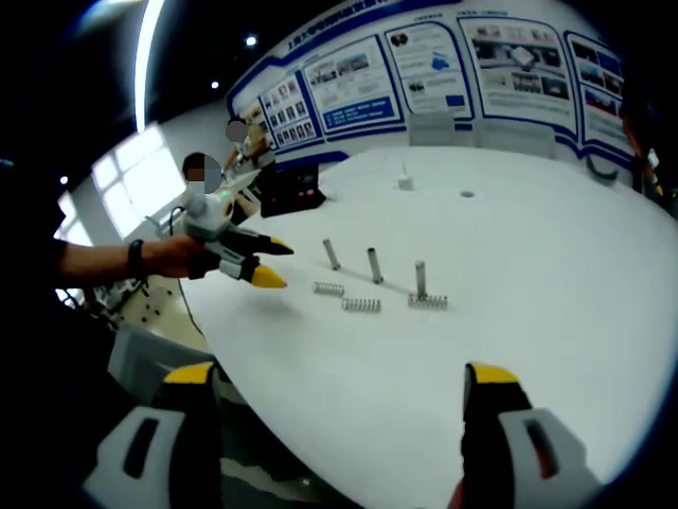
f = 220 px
> In this picture, how far from the camera is point [305, 425] in millimetres? Just the number.
187
> Compute the depth of point [395, 189] in camera coordinates. Report lengths in millimetres. Just the number.
599
> which is nearer, point [494, 262] or point [332, 383]
point [332, 383]
> Camera-wise, point [438, 138] or point [478, 206], which is closer?
point [478, 206]
> Let me know the depth of point [346, 442]. Report lengths in millimetres. Just the number.
164
